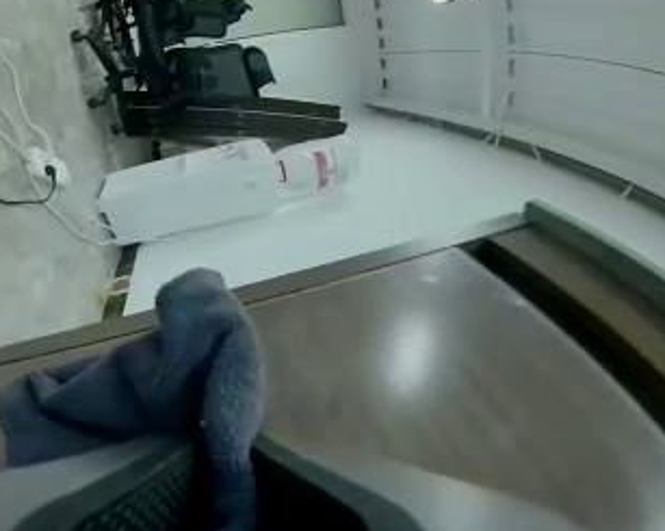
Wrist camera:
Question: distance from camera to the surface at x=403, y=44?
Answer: 3.179 metres

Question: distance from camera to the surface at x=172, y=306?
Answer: 0.091 metres

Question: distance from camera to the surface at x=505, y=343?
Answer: 0.150 metres

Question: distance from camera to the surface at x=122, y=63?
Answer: 1.425 metres

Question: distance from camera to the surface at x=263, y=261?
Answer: 1.213 metres

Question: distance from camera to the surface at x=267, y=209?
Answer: 1.528 metres

